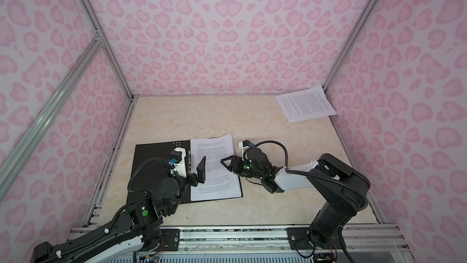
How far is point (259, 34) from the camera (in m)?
0.987
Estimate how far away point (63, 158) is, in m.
0.752
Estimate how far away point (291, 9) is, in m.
0.893
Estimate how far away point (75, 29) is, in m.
0.806
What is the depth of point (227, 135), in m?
1.017
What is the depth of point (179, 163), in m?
0.605
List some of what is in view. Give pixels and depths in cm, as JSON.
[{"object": "aluminium base rail", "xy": [356, 238], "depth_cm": 76.2}]
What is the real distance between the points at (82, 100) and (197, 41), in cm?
58.5
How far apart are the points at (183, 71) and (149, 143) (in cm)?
43.8
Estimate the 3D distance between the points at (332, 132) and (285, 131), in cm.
24.9
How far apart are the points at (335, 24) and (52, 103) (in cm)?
119.6
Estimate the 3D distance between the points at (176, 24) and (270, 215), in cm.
92.5
